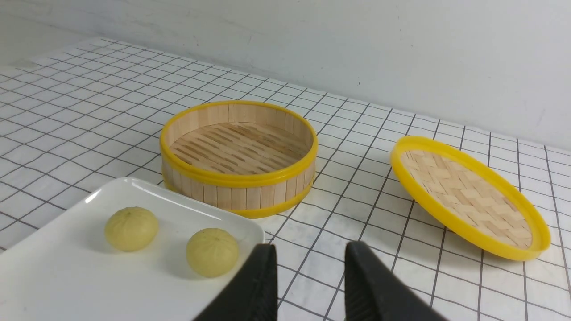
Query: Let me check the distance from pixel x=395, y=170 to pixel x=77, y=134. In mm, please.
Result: 523
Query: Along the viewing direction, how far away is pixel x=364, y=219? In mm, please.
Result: 542
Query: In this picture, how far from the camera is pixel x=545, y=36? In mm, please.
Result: 673
